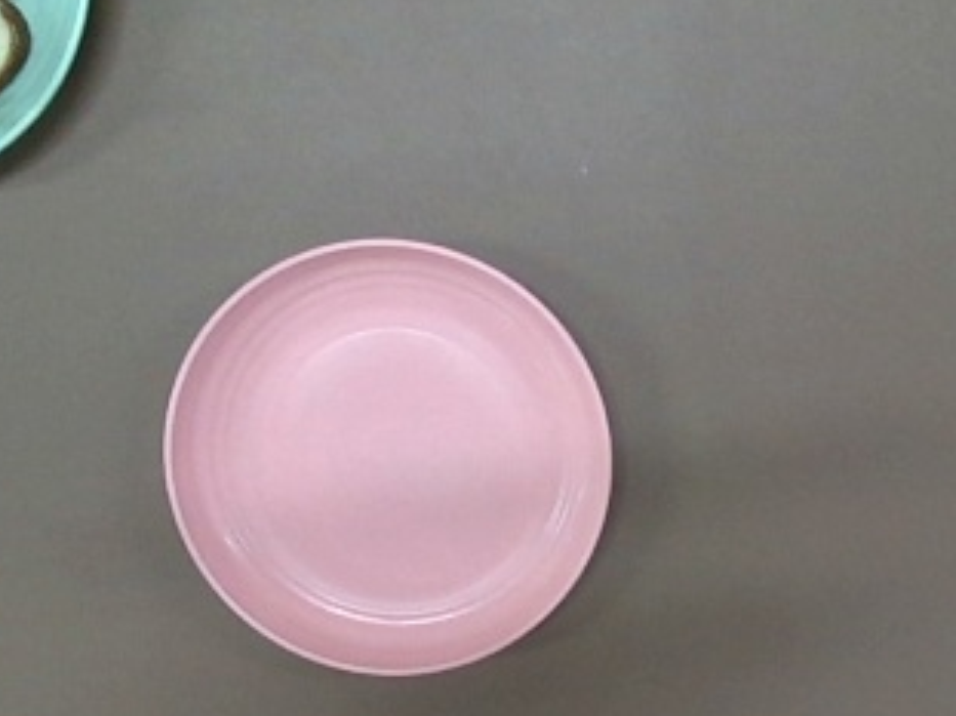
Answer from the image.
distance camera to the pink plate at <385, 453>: 55.2 cm
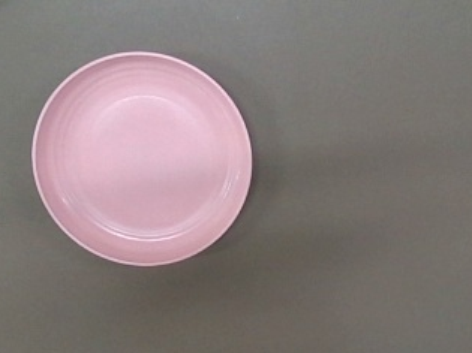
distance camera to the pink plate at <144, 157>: 54.9 cm
